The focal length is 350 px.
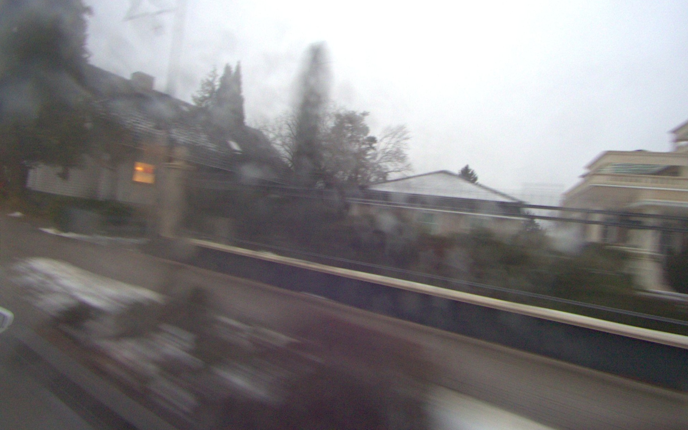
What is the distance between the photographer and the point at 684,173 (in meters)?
20.9

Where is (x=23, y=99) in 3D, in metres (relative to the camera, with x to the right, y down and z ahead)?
(-11.56, -4.34, 12.70)

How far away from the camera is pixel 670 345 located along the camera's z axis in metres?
4.01

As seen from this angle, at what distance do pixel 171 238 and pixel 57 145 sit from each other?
874 cm

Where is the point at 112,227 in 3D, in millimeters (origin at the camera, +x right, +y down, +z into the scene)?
(-7518, 68, 11390)

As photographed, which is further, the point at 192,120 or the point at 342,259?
the point at 192,120

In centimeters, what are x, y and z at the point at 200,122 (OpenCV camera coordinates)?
(-967, -658, 2351)

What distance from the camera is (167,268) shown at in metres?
7.37

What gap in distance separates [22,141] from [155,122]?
774 cm

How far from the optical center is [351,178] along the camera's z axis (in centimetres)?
2119

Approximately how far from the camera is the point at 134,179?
689 inches

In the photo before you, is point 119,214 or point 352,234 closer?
point 352,234

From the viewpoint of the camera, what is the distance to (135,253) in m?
8.44

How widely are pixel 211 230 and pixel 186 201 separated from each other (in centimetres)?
122

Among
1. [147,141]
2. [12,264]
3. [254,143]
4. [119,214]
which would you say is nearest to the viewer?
[12,264]

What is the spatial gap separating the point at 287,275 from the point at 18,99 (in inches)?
518

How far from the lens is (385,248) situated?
26.6 feet

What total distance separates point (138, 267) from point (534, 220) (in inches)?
280

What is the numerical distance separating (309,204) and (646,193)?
64.2 ft

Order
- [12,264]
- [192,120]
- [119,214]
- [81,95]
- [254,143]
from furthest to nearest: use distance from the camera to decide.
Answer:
[254,143], [192,120], [81,95], [119,214], [12,264]

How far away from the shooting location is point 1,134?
478 inches

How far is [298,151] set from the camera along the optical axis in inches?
314

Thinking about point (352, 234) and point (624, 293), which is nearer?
point (624, 293)
